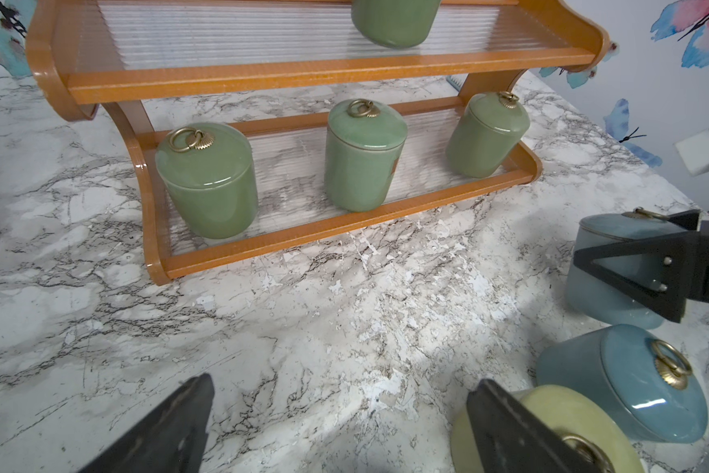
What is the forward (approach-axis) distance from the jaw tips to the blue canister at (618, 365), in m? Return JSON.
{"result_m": 0.077}
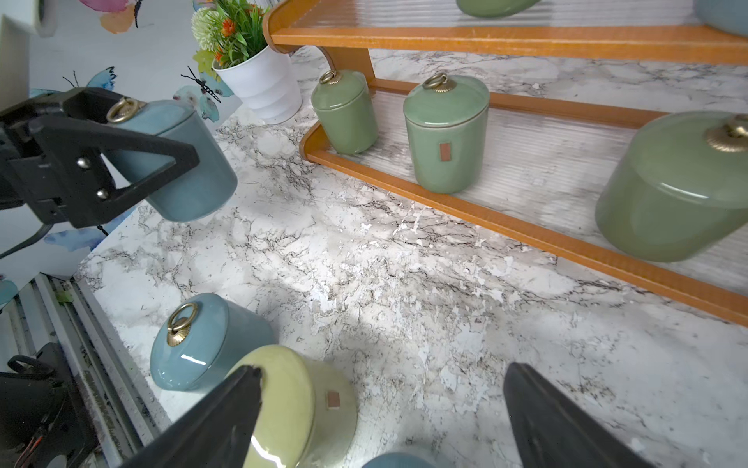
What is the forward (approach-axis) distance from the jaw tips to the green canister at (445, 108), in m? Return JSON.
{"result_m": 0.189}
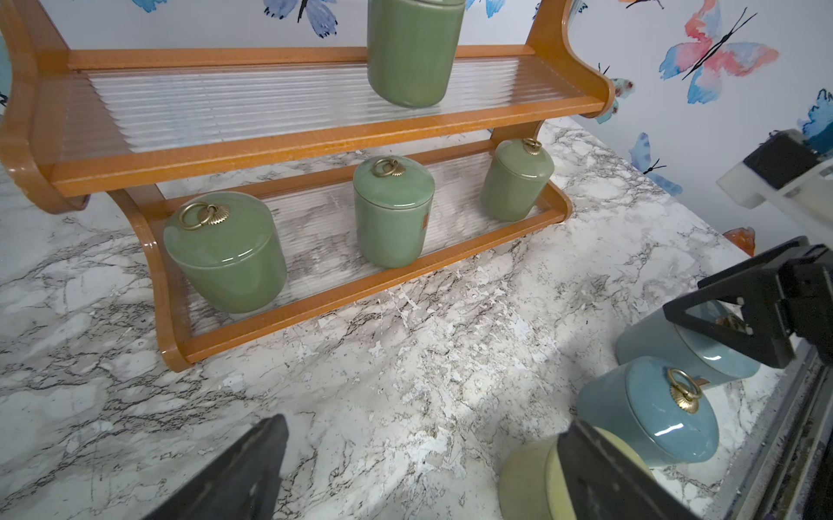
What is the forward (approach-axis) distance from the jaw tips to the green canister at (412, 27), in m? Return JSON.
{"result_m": 0.202}
